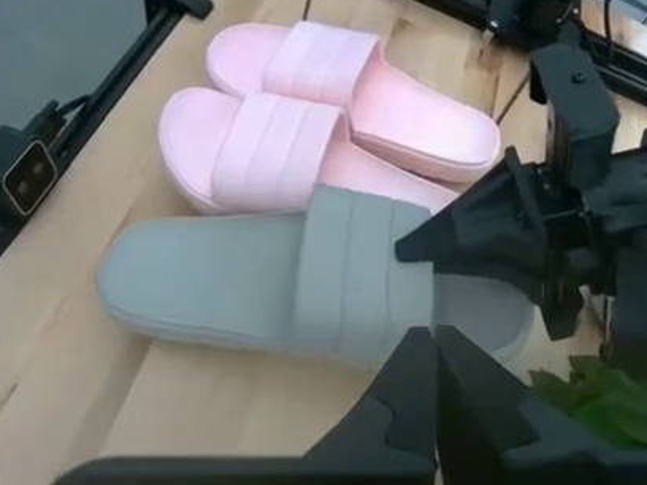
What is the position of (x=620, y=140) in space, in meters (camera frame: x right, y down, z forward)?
(0.367, -0.127, 0.593)

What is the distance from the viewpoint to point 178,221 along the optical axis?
347mm

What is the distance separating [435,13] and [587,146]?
0.51 metres

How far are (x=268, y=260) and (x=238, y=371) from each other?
0.08m

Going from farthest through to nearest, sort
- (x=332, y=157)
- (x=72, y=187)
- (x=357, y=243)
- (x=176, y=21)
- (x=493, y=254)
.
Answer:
(x=176, y=21), (x=72, y=187), (x=332, y=157), (x=357, y=243), (x=493, y=254)

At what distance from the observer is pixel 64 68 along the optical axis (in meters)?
1.50

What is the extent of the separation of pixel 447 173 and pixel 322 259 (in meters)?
0.19

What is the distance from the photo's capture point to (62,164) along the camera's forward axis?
1.408 ft

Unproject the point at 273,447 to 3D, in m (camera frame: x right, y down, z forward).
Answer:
(-0.030, 0.127, 0.317)

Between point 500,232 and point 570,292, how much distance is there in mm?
66

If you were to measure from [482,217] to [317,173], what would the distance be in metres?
0.13

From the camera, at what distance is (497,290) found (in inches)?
10.70

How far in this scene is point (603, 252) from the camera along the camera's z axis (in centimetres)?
22.9

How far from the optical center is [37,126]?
15.78 inches

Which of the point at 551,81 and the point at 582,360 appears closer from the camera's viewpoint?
the point at 551,81

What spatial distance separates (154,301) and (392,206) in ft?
0.50

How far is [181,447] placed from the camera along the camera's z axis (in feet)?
1.01

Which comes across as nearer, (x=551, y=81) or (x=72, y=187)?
(x=551, y=81)

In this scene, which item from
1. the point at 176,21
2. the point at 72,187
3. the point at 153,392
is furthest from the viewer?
the point at 176,21

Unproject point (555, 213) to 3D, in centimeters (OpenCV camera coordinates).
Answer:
(10.7, -1.4, 22.5)

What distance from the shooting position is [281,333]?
11.84 inches

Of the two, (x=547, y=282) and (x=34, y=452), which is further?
(x=34, y=452)

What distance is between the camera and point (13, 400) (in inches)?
13.65
